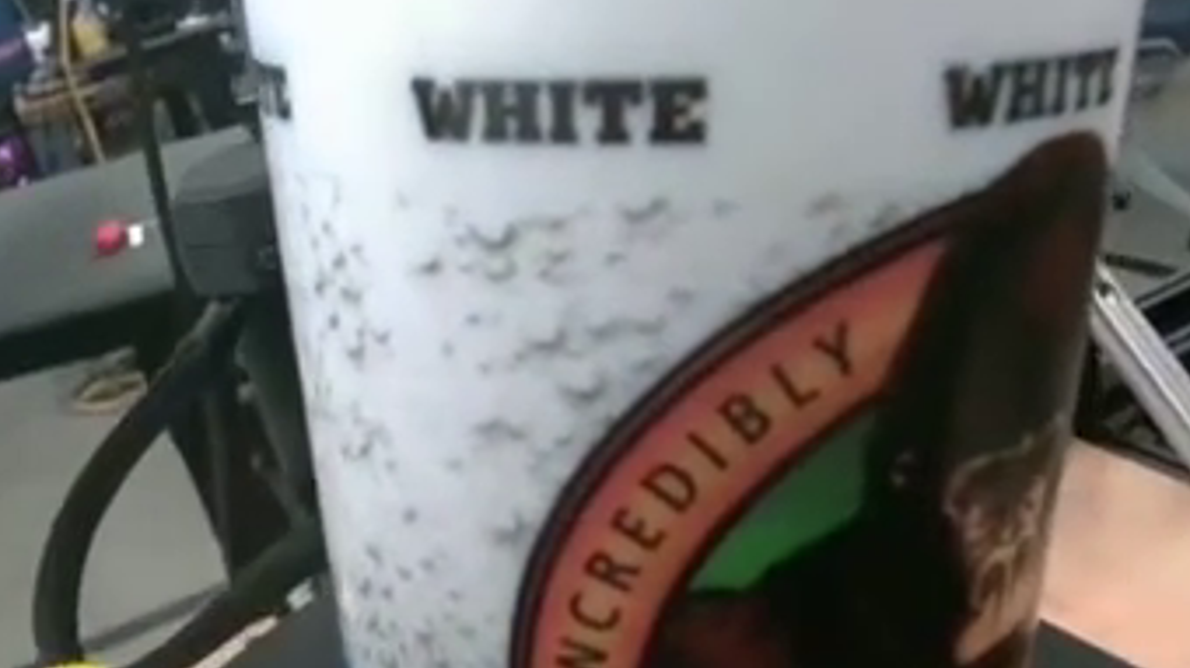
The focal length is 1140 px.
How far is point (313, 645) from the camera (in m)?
0.085
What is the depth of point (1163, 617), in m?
0.519
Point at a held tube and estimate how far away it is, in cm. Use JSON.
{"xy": [705, 351], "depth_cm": 5.3}
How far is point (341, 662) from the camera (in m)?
0.081
